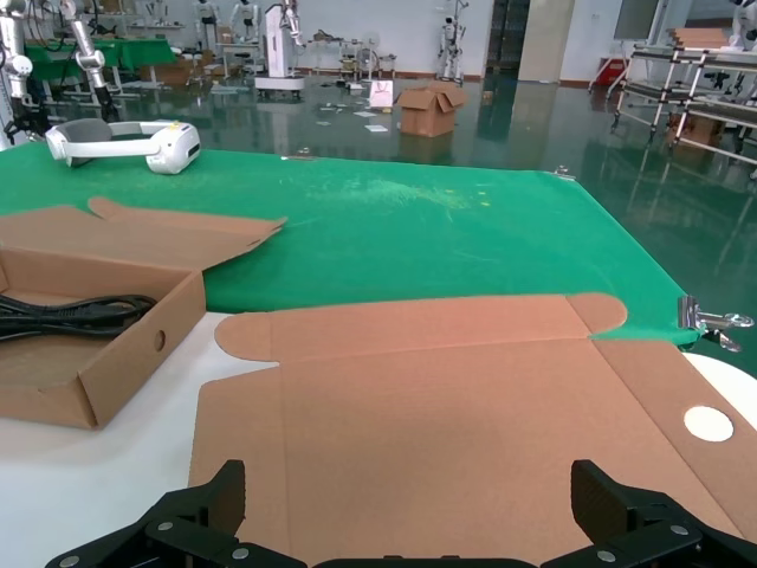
Prompt: teleop here, will the open carton fit between the pads at 0.99 m open? (Y/N)
Response: Y

Prompt: Of the open carton and the metal clamp, which lies nearer to the camera?
Response: The metal clamp

